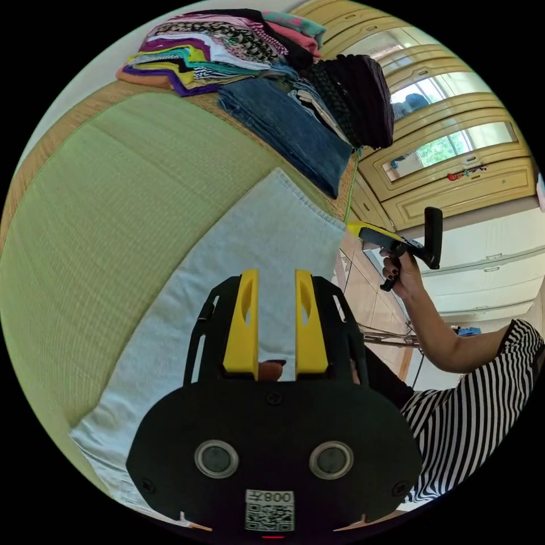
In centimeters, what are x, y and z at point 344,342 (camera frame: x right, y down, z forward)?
(3.4, 3.2, 7.2)

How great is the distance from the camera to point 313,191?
394 mm

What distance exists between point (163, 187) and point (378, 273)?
2.554 m

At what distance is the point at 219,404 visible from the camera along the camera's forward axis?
44 millimetres

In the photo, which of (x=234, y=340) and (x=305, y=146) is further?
(x=305, y=146)

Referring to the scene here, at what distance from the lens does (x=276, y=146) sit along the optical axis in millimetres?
347

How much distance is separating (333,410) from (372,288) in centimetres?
228.9

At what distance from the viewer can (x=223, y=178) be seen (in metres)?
0.275

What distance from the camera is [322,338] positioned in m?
0.074

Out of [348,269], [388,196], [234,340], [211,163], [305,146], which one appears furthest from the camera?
[348,269]

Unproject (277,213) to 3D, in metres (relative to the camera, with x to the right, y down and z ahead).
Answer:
(0.003, -0.134, 0.316)

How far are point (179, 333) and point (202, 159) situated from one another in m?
0.325

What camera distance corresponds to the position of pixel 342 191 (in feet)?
1.547

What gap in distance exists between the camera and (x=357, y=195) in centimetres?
127.7

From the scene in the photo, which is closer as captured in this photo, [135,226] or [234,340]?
[234,340]

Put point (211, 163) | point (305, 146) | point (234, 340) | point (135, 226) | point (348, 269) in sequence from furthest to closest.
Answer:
point (348, 269) > point (305, 146) > point (211, 163) > point (135, 226) > point (234, 340)

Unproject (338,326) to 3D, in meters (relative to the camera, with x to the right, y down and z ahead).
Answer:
(0.033, 0.026, 0.079)

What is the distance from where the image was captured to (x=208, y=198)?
255 millimetres

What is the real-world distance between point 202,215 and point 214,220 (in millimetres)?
22

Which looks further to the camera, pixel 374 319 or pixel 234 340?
pixel 374 319

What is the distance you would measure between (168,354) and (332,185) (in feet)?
1.696

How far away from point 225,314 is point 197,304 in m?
0.151

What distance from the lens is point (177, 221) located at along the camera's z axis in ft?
0.742
